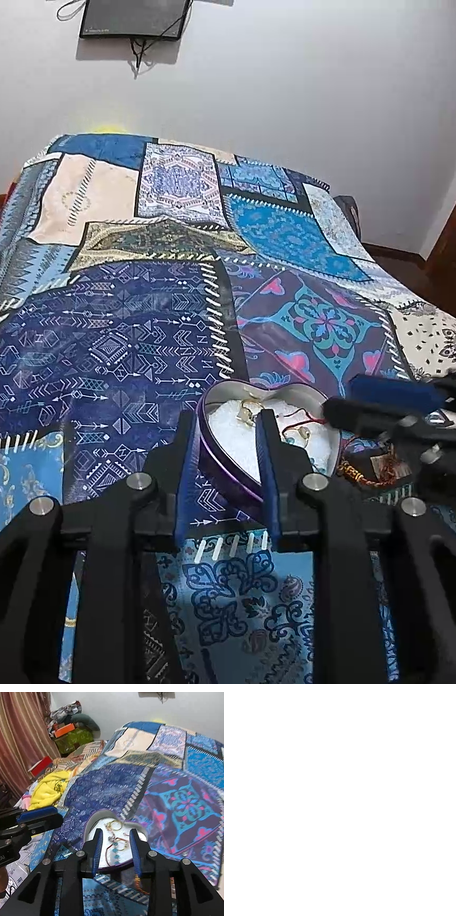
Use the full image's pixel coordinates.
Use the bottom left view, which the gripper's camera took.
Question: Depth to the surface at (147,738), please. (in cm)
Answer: 50.8 cm

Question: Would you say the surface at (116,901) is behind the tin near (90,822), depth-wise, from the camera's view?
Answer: No

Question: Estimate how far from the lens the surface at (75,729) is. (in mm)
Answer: 1251 mm

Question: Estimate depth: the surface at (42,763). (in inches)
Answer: 39.5 in

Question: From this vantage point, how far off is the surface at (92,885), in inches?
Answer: 5.5 in

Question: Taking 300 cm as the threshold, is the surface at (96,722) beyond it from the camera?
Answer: No

